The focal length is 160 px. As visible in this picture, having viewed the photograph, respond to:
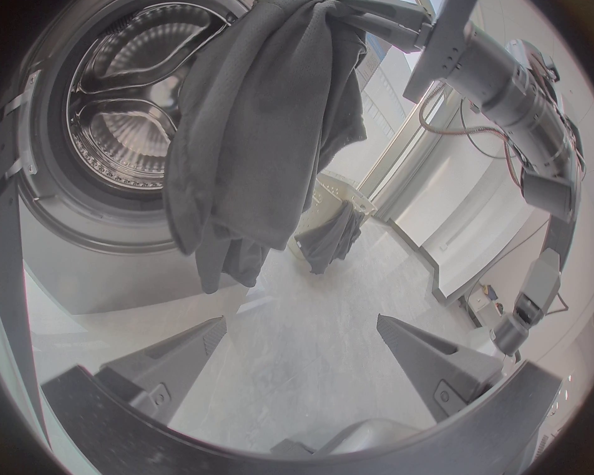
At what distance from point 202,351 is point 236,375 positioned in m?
0.420

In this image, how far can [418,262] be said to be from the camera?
183.1 cm

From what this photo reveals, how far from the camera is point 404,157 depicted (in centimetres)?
155.5

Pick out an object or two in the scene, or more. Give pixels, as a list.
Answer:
- hanging garment (259, 127)
- drum (122, 103)

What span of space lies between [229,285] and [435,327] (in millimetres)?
1503

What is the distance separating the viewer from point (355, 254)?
3.585 ft

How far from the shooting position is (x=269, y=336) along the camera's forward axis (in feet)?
1.511

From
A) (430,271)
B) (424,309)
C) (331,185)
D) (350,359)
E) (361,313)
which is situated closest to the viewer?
(350,359)

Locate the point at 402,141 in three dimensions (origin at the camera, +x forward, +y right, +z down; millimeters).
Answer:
(1427, 1150, -1050)

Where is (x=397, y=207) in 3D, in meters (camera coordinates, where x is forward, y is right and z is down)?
(2.075, 1.424, -0.423)

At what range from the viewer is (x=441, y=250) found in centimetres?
191.6

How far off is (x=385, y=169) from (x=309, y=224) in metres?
1.516

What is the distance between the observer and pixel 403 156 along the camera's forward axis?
1.556 meters

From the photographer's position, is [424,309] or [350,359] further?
[424,309]

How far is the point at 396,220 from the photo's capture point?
213.7 centimetres

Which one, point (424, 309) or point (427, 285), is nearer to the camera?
point (424, 309)

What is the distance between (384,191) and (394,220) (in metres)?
0.639

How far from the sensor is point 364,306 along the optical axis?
2.497 feet
